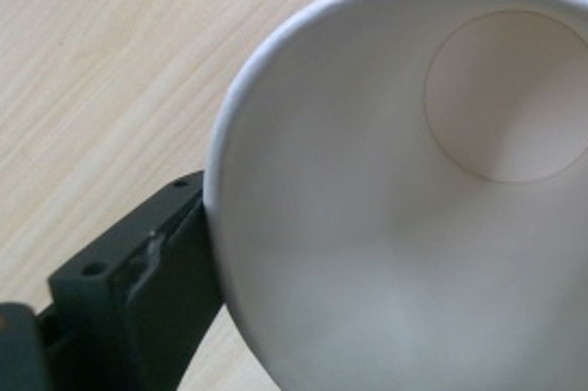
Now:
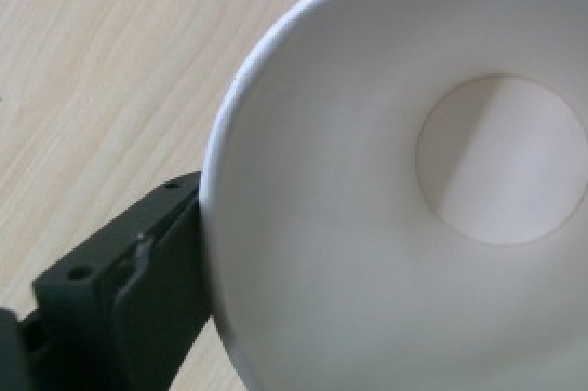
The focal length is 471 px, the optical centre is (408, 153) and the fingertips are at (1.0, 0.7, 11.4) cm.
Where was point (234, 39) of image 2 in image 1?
[284, 5]
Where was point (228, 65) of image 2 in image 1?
[273, 26]
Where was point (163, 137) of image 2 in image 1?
[206, 84]
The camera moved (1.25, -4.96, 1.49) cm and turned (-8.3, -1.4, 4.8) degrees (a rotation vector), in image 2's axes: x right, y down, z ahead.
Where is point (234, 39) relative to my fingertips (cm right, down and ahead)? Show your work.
Match in image 1: (284, 5)
Lens distortion: small
With the camera's turn undone = (284, 5) rotated by (8.3, 1.4, -4.8) degrees = (274, -61)
Parallax in y = -61 - 39 = -100 px
Pixels from centre = -61 - 153 = -214 px
Depth = (focal length * move down - pixels from centre * move ahead) / parallax = (471 * (-4.96) - (-214) * 1.49) / (-100) = (-2336.16 - (-318.86)) / (-100) = -2017.3 / (-100) = 20.2 cm
Right of the camera = (x - centre x) * depth / focal length = (234 - 408) * 20.2 / 471 = -7.5 cm
Down from the camera = (y - centre y) * depth / focal length = (39 - 153) * 20.2 / 471 = -4.9 cm
From the fingertips = (right, down, depth) - fingertips = (-7.5, -4.9, 20.2) - (1.0, 0.7, 11.4) = (-8.5, -5.6, 8.8) cm
If I closed now, would that point be between the fingertips? no
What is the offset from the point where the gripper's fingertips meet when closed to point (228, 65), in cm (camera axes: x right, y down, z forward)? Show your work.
Match in image 1: (273, 26)
Lens distortion: small
With the camera's turn undone = (273, 26) rotated by (8.3, 1.4, -4.8) degrees = (266, -37)
Parallax in y = -37 - 65 = -102 px
Pixels from centre = -37 - 153 = -190 px
Depth = (focal length * move down - pixels from centre * move ahead) / parallax = (471 * (-4.96) - (-190) * 1.49) / (-102) = (-2336.16 - (-283.1)) / (-102) = -2053.06 / (-102) = 20.1 cm
Right of the camera = (x - centre x) * depth / focal length = (228 - 408) * 20.1 / 471 = -7.7 cm
Down from the camera = (y - centre y) * depth / focal length = (65 - 153) * 20.1 / 471 = -3.8 cm
From the fingertips = (right, down, depth) - fingertips = (-7.7, -3.8, 20.1) - (1.0, 0.7, 11.4) = (-8.7, -4.5, 8.7) cm
If I closed now, would that point be between the fingertips? no
